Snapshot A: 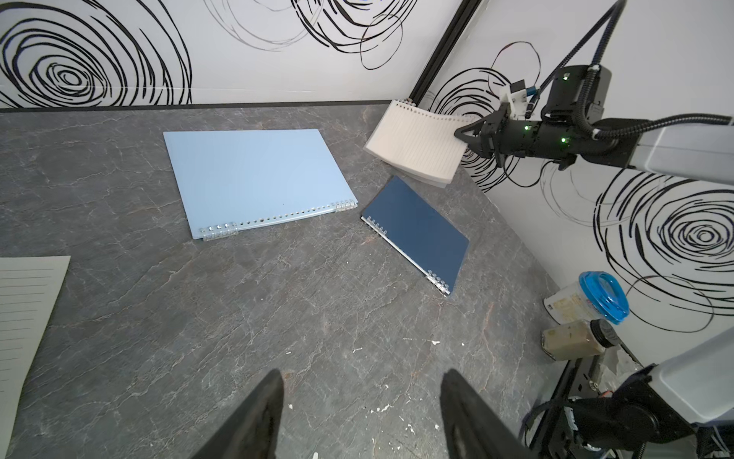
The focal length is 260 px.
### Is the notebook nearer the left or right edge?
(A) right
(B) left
B

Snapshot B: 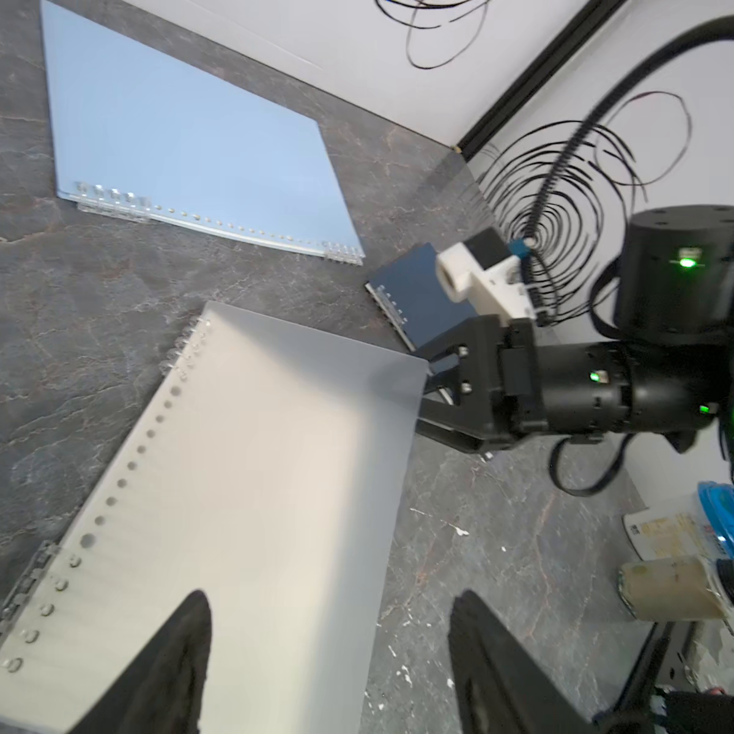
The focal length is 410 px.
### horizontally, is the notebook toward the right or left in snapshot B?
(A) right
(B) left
B

